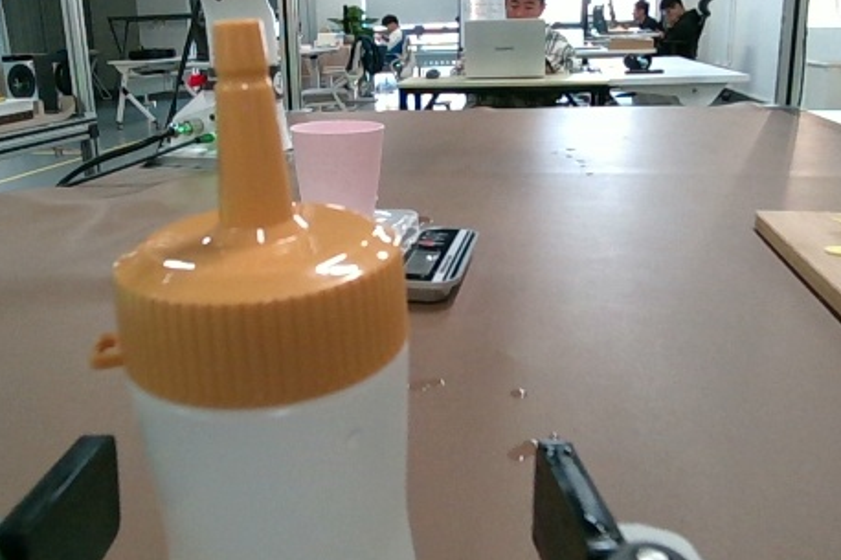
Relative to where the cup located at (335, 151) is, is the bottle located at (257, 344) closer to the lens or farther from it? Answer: closer
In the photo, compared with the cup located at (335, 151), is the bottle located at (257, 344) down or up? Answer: down
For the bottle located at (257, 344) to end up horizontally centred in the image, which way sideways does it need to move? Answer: right
